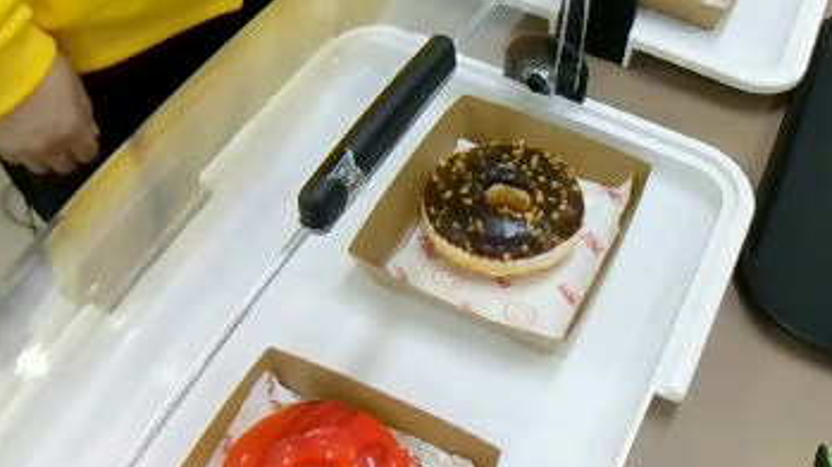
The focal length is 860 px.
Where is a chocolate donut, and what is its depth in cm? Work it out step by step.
Position in the image: (501, 198)
Opposite edges: (425, 208), (582, 208)
Span in the image = 582 - 425 = 157 px
Actual span ~ 9.1 cm
Depth = focal length * actual span / span in the image = 860 * 9.1 / 157 = 49.8 cm
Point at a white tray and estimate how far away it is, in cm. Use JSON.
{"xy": [561, 413], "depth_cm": 44.6}
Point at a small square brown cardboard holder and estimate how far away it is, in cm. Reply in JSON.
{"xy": [306, 377], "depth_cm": 41.7}
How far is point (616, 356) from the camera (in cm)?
47.0
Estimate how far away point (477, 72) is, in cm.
57.7
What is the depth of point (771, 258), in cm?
52.1
